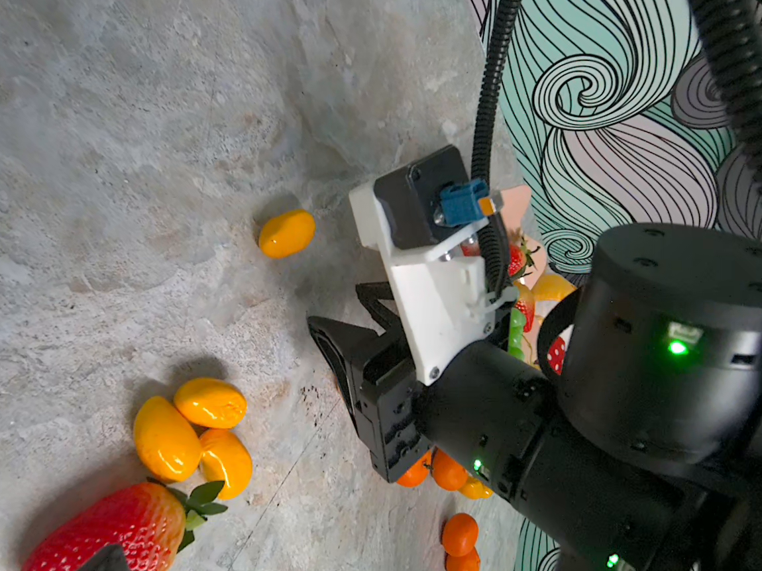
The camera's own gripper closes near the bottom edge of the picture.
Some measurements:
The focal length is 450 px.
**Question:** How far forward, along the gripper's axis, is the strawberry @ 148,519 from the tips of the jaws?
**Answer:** 6.6 cm

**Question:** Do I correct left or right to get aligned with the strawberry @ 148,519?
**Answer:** left

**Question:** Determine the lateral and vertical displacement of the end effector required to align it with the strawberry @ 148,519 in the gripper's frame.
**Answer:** left 7.8 cm / down 6.6 cm

